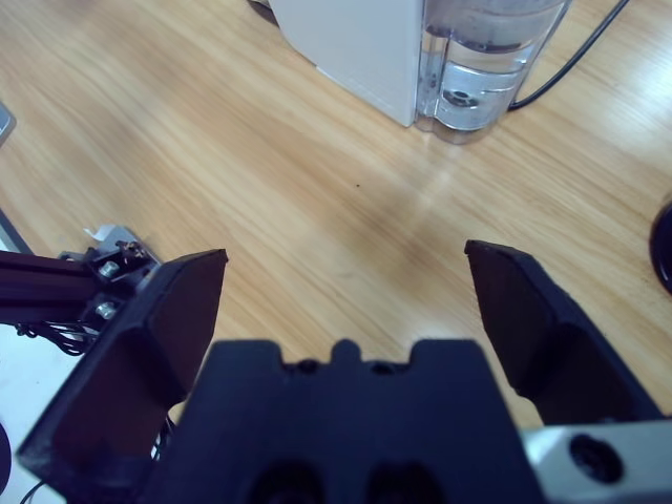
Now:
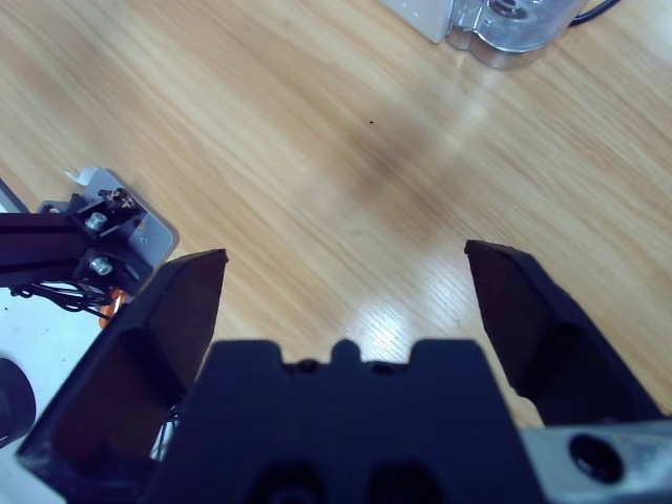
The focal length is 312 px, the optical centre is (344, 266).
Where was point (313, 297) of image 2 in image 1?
[307, 338]
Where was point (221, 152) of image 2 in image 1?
[229, 211]
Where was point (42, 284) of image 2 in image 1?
[48, 324]
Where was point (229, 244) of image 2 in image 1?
[230, 289]
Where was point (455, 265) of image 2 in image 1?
[437, 302]
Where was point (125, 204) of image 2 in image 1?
[138, 254]
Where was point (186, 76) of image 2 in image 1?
[204, 152]
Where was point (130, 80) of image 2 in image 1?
[156, 155]
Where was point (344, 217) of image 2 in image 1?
[336, 263]
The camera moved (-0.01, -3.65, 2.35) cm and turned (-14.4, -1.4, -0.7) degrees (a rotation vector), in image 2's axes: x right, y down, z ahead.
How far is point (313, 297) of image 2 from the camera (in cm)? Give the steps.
Match in image 1: (307, 338)
Lens distortion: small
Without the rotation = (307, 338) rotated by (14.4, 1.4, 0.7) degrees = (315, 258)
Parallax in y = 258 − 297 = -39 px
Pixels from centre = 258 − 266 = -8 px
Depth = (focal length × move down − pixels from centre × move ahead) / parallax = (312 × (-3.65) − (-8) × 2.35) / (-39) = (-1138.8 − (-18.8)) / (-39) = -1120 / (-39) = 28.7 cm
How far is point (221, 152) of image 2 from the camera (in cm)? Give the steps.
Match in image 1: (229, 211)
Lens distortion: small
Without the rotation = (229, 211) rotated by (14.4, 1.4, 0.7) degrees = (230, 124)
Parallax in y = 124 − 152 = -28 px
Pixels from centre = 124 − 266 = -142 px
Depth = (focal length × move down − pixels from centre × move ahead) / parallax = (312 × (-3.65) − (-142) × 2.35) / (-28) = (-1138.8 − (-333.7)) / (-28) = -805.1 / (-28) = 28.8 cm
